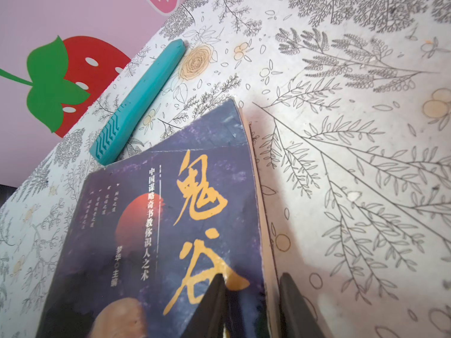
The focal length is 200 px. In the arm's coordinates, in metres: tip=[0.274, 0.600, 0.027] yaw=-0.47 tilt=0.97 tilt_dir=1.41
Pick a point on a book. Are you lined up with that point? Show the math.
Book: at (169, 224)
Spot straight below the gripper: (250, 286)
Offset right in the image ≈ -0.051 m
Offset up in the image ≈ 0.030 m
Image right, in the arm's axes = (cos(yaw), sin(yaw)) = (cos(-0.47), sin(-0.47)) = (0.892, -0.453)
Image up, in the arm's axes = (-sin(yaw), cos(yaw)) = (0.453, 0.892)
Move = offset right * image right + offset up * image up = -0.051 * (0.892, -0.453) + 0.030 * (0.453, 0.892) = (-0.032, 0.050) m
New position = tip + move = (0.274, 0.600) + (-0.032, 0.050) = (0.242, 0.650) m
Length of the move = sqrt((-0.032)^2 + 0.050^2) = 0.059 m
Lined up (within 0.02 m)? 0.059 >= 0.02, so no
